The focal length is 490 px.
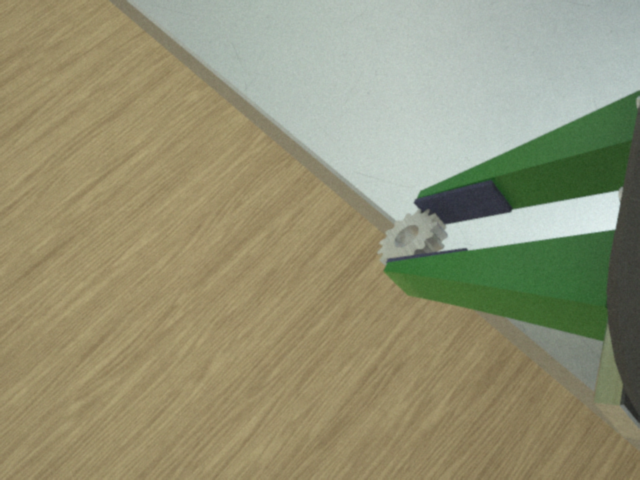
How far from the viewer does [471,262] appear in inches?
6.14

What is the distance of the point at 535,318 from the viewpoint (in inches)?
5.64

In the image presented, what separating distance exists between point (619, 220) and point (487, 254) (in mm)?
48

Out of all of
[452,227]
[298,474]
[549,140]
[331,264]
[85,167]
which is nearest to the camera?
[549,140]

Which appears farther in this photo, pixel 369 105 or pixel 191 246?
pixel 191 246

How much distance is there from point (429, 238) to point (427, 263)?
20 mm

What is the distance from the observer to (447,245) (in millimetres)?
299

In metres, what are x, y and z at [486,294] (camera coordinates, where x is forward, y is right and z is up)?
(0.150, 0.051, -0.017)

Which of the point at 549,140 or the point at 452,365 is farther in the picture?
the point at 452,365

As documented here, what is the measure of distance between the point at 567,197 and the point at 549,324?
0.05 metres

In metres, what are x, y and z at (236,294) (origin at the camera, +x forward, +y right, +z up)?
(1.047, -0.178, -0.116)

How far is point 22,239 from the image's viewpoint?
109.6cm

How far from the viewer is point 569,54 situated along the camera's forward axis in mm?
348

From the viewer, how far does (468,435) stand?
3.102 ft

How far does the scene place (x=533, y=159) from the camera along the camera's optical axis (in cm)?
16.8

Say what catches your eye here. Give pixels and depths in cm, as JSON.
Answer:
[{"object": "gear", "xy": [408, 232], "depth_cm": 20.7}]

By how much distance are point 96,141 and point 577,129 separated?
47.71 inches

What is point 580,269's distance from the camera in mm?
126
